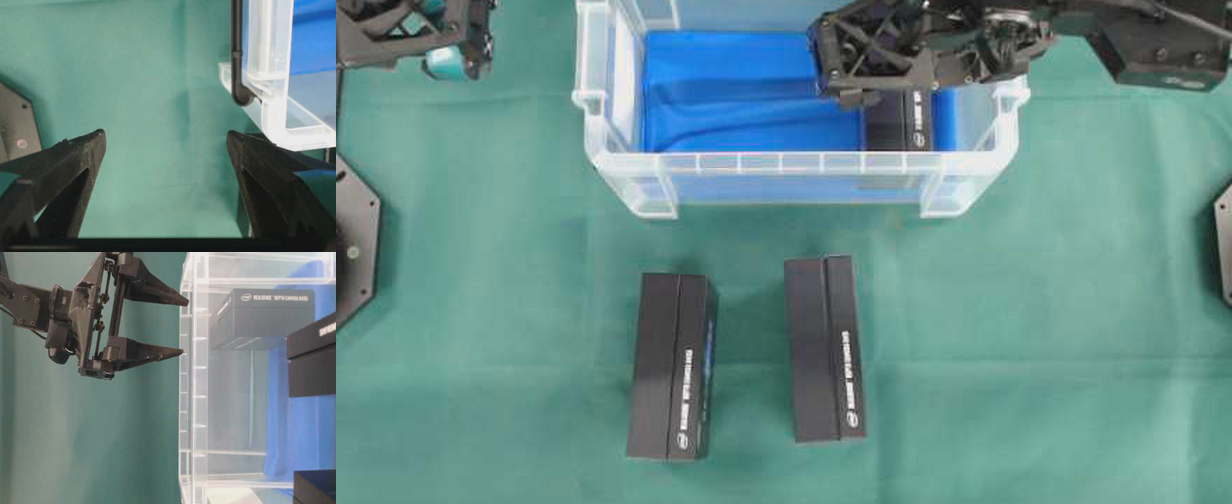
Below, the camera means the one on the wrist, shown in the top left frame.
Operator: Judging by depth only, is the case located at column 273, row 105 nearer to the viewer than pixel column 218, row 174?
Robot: Yes
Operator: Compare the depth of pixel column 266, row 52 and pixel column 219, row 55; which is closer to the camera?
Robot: Pixel column 266, row 52
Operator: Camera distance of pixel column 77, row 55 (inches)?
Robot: 14.5 inches
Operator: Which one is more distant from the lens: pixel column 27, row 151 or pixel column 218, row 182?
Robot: Pixel column 218, row 182
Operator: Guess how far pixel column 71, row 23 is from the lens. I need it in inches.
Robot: 14.1 inches
